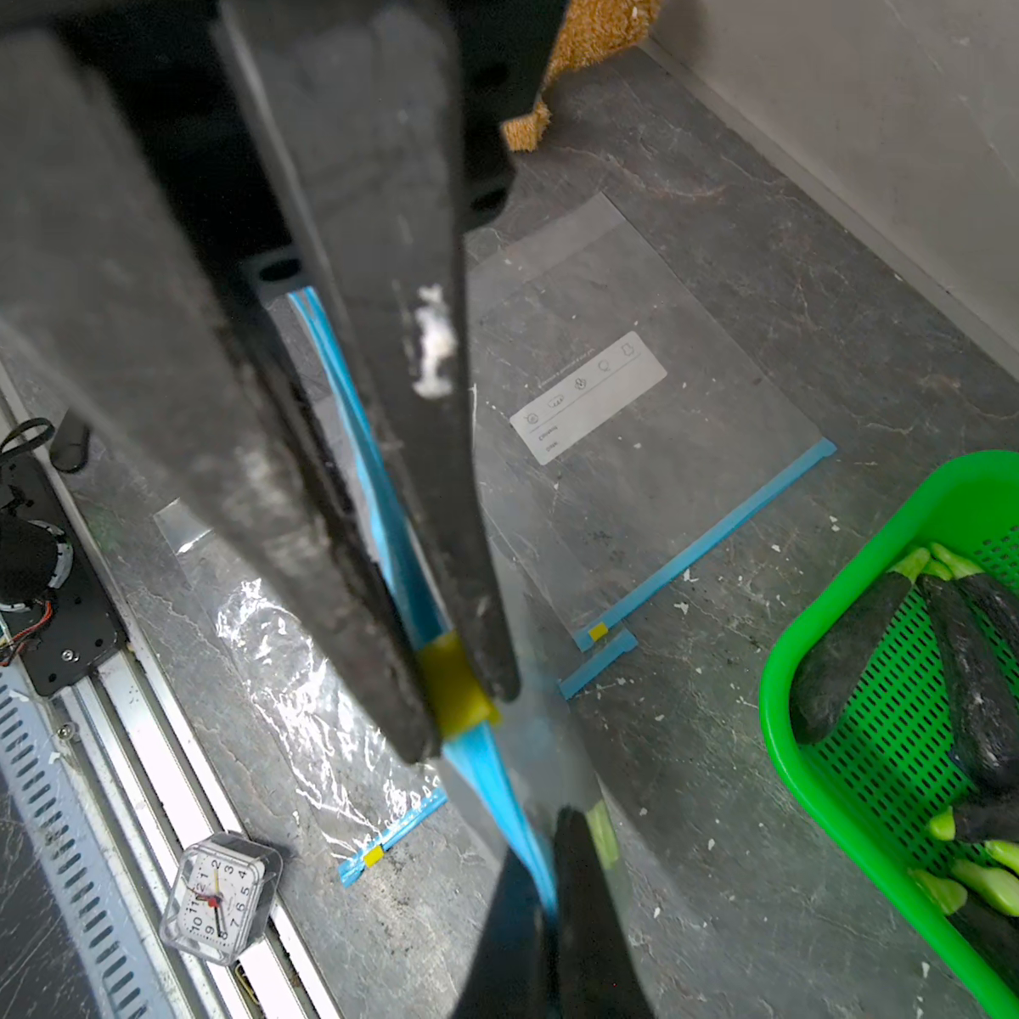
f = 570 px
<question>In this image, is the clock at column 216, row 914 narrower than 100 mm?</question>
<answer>Yes</answer>
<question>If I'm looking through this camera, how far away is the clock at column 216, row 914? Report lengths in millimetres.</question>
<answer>378 mm</answer>
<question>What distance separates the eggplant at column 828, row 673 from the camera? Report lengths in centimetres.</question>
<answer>39.8 cm</answer>
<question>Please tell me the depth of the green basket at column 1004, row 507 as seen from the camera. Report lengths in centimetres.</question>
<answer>39.1 cm</answer>
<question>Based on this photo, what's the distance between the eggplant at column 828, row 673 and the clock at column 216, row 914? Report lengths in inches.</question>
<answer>17.3 in</answer>
